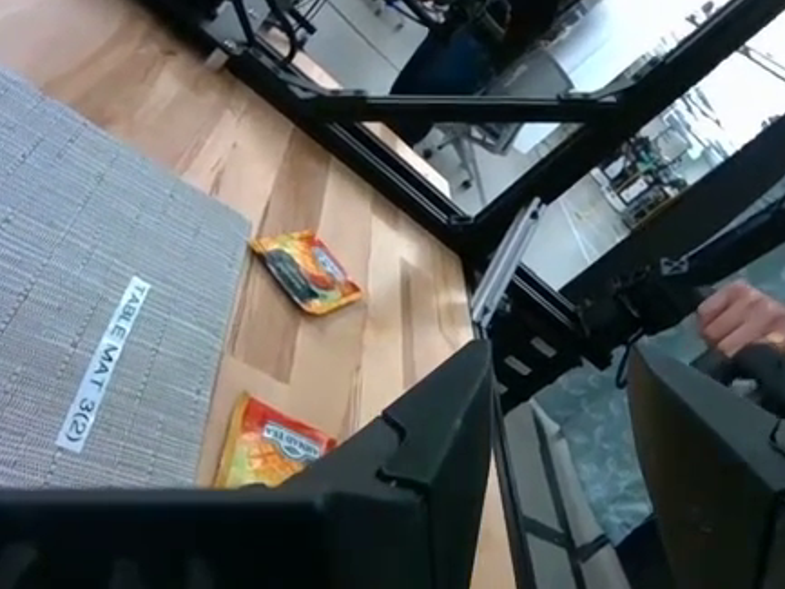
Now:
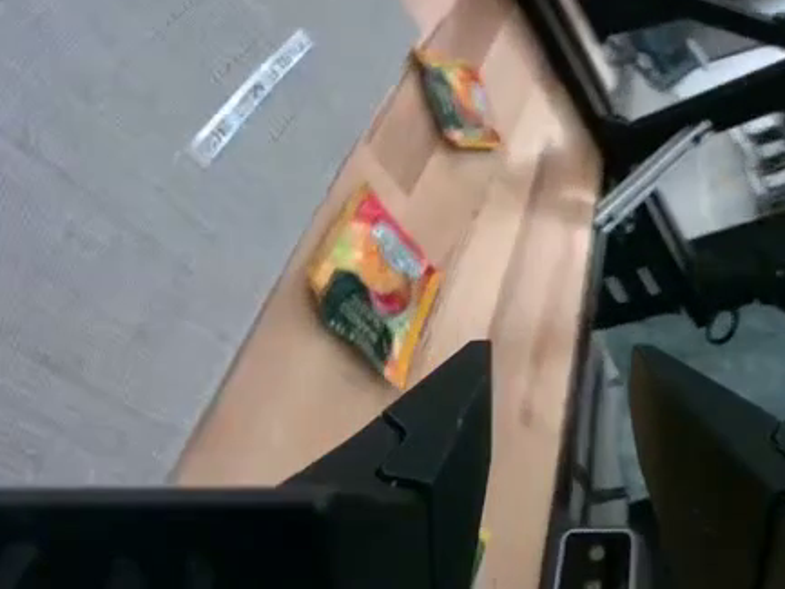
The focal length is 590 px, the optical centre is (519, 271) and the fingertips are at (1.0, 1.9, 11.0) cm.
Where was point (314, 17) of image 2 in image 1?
[144, 258]
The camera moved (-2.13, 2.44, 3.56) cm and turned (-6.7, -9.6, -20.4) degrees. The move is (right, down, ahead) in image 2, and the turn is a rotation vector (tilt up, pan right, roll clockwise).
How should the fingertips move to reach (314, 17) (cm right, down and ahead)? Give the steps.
Same point in image 1: (144, 258)
Lens distortion: small
Without the rotation = (144, 258) rotated by (6.7, 9.6, 20.4) degrees = (300, 88)
Parallax in y = 88 - 17 = 71 px
Pixels from centre = 88 - 271 = -183 px
Depth = (focal length * move down - pixels from centre * move ahead) / parallax = (590 * 2.44 - (-183) * 3.56) / 71 = (1439.6 - (-651.48)) / 71 = 2091.08 / 71 = 29.5 cm
Right of the camera ≈ -10.3 cm
Down from the camera ≈ -12.8 cm
From the fingertips = (right, down, depth) - fingertips = (-10.3, -12.8, 29.5) - (1.0, 1.9, 11.0) = (-11.3, -14.7, 18.5) cm
Between the fingers? no
